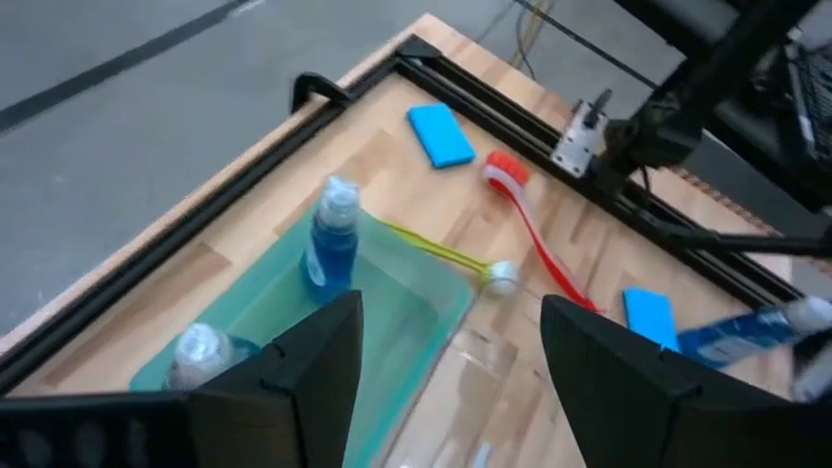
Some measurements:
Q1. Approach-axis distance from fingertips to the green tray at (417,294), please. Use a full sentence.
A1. Along the tool axis, the green tray sits beyond the tool tip by 34cm.

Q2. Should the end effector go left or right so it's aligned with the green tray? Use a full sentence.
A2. Relative to the end effector, the green tray falls on the left.

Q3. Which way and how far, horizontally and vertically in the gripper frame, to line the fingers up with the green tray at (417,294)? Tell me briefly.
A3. Go 1cm to the left and 17cm down.

